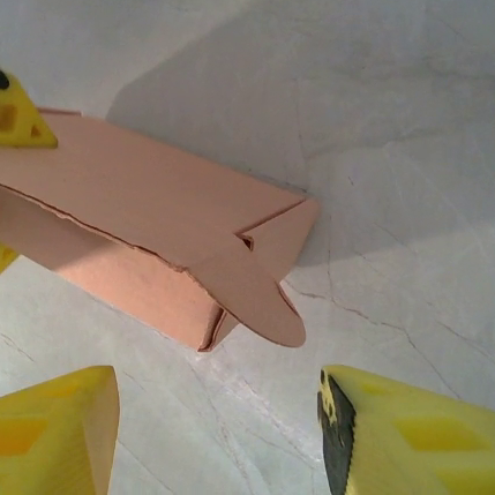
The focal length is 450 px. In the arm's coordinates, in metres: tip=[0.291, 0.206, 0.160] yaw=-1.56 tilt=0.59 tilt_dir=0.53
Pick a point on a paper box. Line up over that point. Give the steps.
Paper box: pixel (172, 235)
Where the gripper would land: (306, 299)
Offset right in the picture ≈ -0.019 m
Offset up in the picture ≈ 0.032 m
Picture right, in the arm's axes = (cos(yaw), sin(yaw)) = (cos(-1.56), sin(-1.56)) = (0.011, -1.000)
Picture up, in the arm's axes = (-sin(yaw), cos(yaw)) = (1.000, 0.011)
Move = offset right × picture right + offset up × picture up = -0.019 × (0.011, -1.000) + 0.032 × (1.000, 0.011) = (0.032, 0.019) m
Goal = tip + move = (0.291, 0.206) + (0.032, 0.019) = (0.323, 0.225) m
Length of the move = √(0.032² + 0.019²) = 0.037 m
Lined up before the move (within 0.02 m)? 0.037 ≥ 0.02, so no
